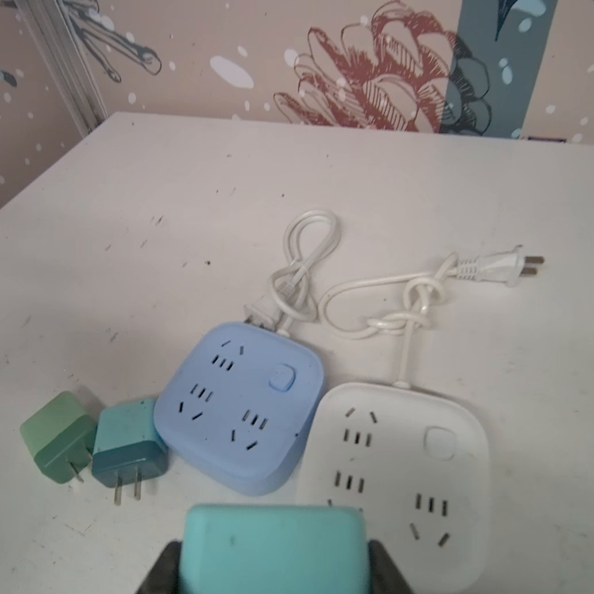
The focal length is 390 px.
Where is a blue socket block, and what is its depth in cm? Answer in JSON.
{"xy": [240, 405], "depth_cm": 24.8}
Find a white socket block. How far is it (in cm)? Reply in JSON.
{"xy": [398, 477], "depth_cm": 20.8}
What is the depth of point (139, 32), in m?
0.54
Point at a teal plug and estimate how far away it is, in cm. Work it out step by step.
Location: (127, 450)
Endpoints: (92, 461), (164, 444)
Size in the image = sqrt((164 - 92)**2 + (461 - 444)**2) = 74 px
Real size ~ 4.5 cm
Distance = focal length * real size / size in the image = 390 * 4.5 / 74 = 23.7 cm
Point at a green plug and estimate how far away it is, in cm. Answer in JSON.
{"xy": [55, 444], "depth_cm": 25.5}
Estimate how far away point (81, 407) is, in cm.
27.1
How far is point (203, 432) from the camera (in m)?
0.24
